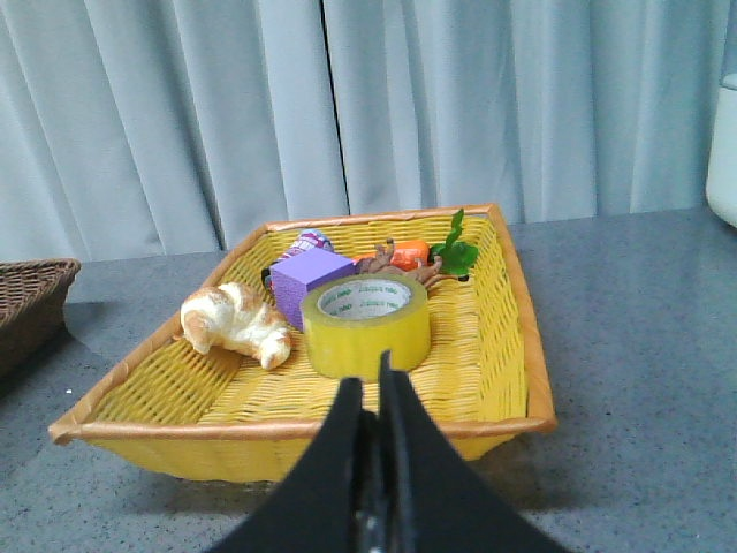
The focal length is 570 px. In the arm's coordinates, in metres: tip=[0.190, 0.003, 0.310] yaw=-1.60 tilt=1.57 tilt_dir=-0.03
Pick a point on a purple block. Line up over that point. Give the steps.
Purple block: at (309, 280)
Where the gripper would land: below the picture
Offset right in the picture ≈ -0.075 m
Offset up in the picture ≈ 0.382 m
Picture right, in the arm's axes = (cos(yaw), sin(yaw)) = (cos(-1.60), sin(-1.60)) = (-0.029, -1.000)
Picture up, in the arm's axes = (-sin(yaw), cos(yaw)) = (1.000, -0.029)
Move = offset right × picture right + offset up × picture up = -0.075 × (-0.029, -1.000) + 0.382 × (1.000, -0.029) = (0.384, 0.064) m
New position = tip + move = (0.190, 0.003) + (0.384, 0.064) = (0.574, 0.067) m
Length of the move = √(0.384² + 0.064²) = 0.389 m
Lined up already (within 0.02 m)? 0.389 ≥ 0.02, so no
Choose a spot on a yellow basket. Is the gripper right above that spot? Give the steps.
Yellow basket: at (507, 300)
Where the gripper would land: below the picture
Offset right in the picture ≈ 0.088 m
Offset up in the picture ≈ 0.308 m
Picture right, in the arm's axes = (cos(yaw), sin(yaw)) = (cos(-1.60), sin(-1.60)) = (-0.029, -1.000)
Picture up, in the arm's axes = (-sin(yaw), cos(yaw)) = (1.000, -0.029)
Move = offset right × picture right + offset up × picture up = 0.088 × (-0.029, -1.000) + 0.308 × (1.000, -0.029) = (0.305, -0.097) m
New position = tip + move = (0.190, 0.003) + (0.305, -0.097) = (0.495, -0.094) m
Length of the move = √(0.305² + (-0.097)²) = 0.320 m
Lined up (within 0.02 m)? 0.320 ≥ 0.02, so no
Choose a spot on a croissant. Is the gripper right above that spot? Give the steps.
Croissant: at (236, 324)
Where the gripper would land: below the picture
Offset right in the picture ≈ -0.137 m
Offset up in the picture ≈ 0.338 m
Picture right, in the arm's axes = (cos(yaw), sin(yaw)) = (cos(-1.60), sin(-1.60)) = (-0.029, -1.000)
Picture up, in the arm's axes = (-sin(yaw), cos(yaw)) = (1.000, -0.029)
Move = offset right × picture right + offset up × picture up = -0.137 × (-0.029, -1.000) + 0.338 × (1.000, -0.029) = (0.342, 0.127) m
New position = tip + move = (0.190, 0.003) + (0.342, 0.127) = (0.532, 0.130) m
Length of the move = √(0.342² + 0.127²) = 0.365 m
Lined up (within 0.02 m)? 0.365 ≥ 0.02, so no
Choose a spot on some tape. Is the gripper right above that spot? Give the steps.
Tape: at (366, 324)
Where the gripper would land: below the picture
Offset right in the picture ≈ -0.024 m
Offset up in the picture ≈ 0.302 m
Picture right, in the arm's axes = (cos(yaw), sin(yaw)) = (cos(-1.60), sin(-1.60)) = (-0.029, -1.000)
Picture up, in the arm's axes = (-sin(yaw), cos(yaw)) = (1.000, -0.029)
Move = offset right × picture right + offset up × picture up = -0.024 × (-0.029, -1.000) + 0.302 × (1.000, -0.029) = (0.303, 0.015) m
New position = tip + move = (0.190, 0.003) + (0.303, 0.015) = (0.493, 0.018) m
Length of the move = √(0.303² + 0.015²) = 0.303 m
Lined up (within 0.02 m)? 0.303 ≥ 0.02, so no
